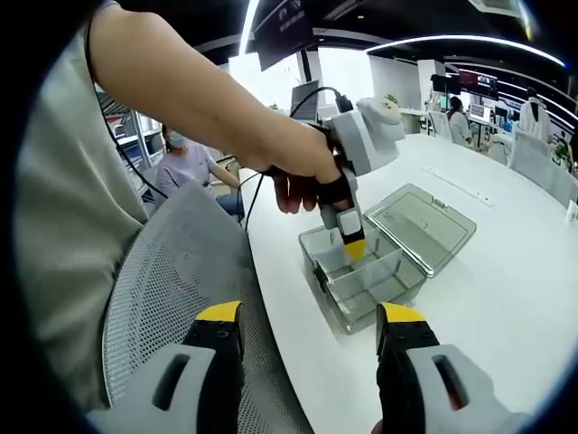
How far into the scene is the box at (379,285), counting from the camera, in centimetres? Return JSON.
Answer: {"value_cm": 24.4}
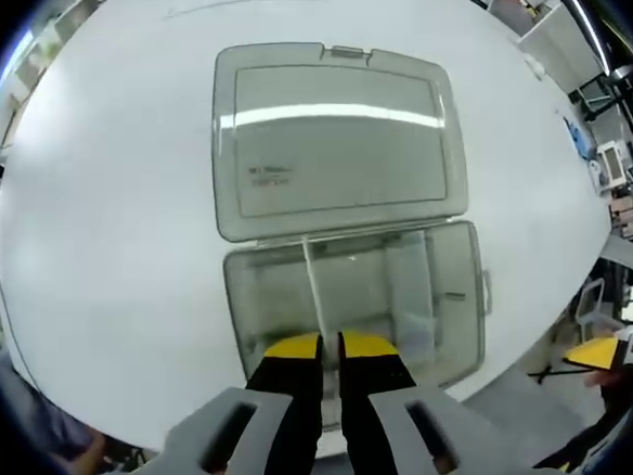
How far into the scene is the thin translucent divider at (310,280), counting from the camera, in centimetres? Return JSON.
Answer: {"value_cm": 16.0}
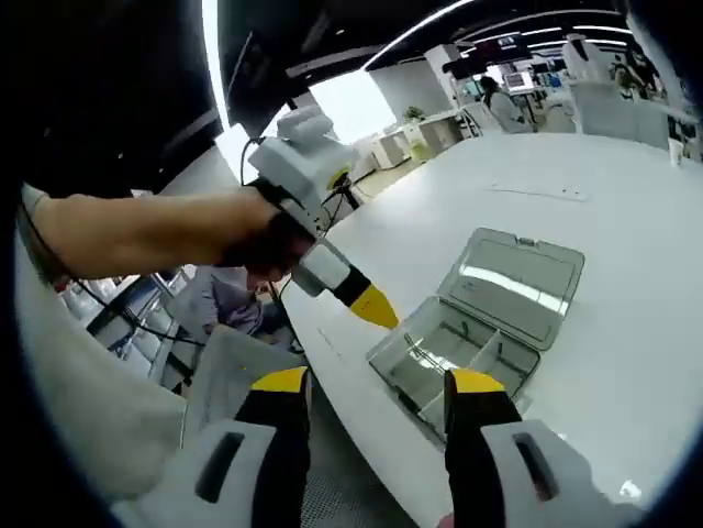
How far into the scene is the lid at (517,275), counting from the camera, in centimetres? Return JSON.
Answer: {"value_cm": 23.5}
